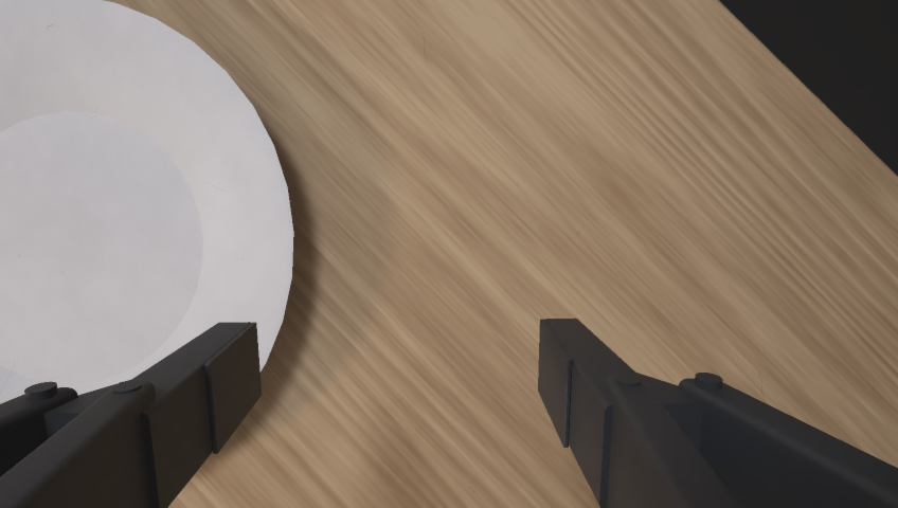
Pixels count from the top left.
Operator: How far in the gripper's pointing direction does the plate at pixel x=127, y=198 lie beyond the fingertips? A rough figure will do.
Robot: 100 mm
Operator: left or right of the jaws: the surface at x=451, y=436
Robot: Right
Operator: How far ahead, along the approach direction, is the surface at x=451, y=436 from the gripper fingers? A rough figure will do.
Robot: 76 mm
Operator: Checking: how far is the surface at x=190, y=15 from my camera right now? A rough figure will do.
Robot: 232 mm
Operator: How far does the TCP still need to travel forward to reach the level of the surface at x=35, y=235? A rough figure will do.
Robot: 99 mm
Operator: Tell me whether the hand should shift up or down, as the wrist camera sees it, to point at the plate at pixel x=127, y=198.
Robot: Up
